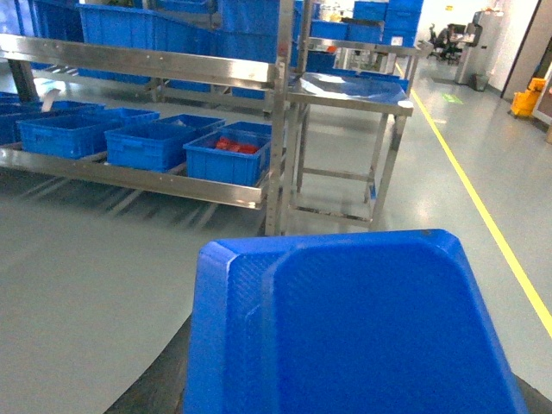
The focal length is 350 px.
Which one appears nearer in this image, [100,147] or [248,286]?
[248,286]

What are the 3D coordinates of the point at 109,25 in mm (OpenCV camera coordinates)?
(-723, -791, 1433)

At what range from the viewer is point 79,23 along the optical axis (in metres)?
1.604

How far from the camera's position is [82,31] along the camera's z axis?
162.0cm

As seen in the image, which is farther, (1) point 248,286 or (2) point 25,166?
(2) point 25,166

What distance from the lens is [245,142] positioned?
199.7 cm

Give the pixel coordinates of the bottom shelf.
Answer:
[130, 177]

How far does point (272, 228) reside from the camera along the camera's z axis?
183.7cm

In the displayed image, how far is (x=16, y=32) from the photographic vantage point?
1464 mm

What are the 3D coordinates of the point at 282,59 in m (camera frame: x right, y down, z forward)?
(-0.009, -0.641, 1.416)

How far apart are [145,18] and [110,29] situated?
0.166 m

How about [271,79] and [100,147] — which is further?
[100,147]

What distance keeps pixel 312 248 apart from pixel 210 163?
1.616m

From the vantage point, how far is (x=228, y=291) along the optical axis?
0.070 metres

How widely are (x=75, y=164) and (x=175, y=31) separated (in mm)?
803

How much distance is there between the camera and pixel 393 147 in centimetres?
155.9

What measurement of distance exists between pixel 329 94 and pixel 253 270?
1599mm

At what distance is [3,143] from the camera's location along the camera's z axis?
5.947 ft
